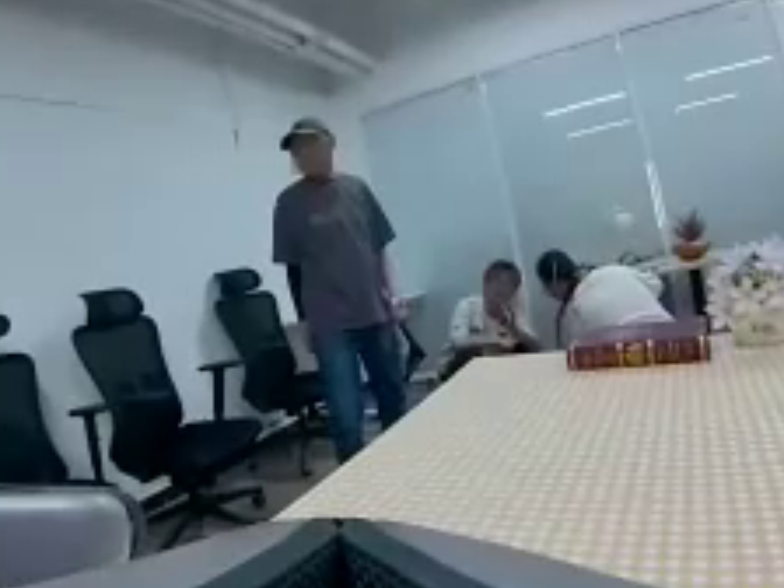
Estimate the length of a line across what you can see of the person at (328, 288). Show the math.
Physical span ≈ 40.1 cm
Endpoints: (295, 299), (385, 271)
Span in the image = sqrt((385 - 295)^2 + (299 - 271)^2) = 94 px
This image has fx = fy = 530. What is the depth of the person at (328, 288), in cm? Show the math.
Distance from the camera = focal length * physical span / span in the image = 530 * 40.1 / 94 = 226.1 cm
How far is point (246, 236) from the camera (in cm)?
334.0
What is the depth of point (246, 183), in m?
3.442
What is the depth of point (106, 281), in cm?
244.2
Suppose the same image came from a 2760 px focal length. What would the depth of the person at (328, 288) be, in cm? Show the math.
Distance from the camera = focal length * physical span / span in the image = 2760 * 40.1 / 94 = 1177.4 cm
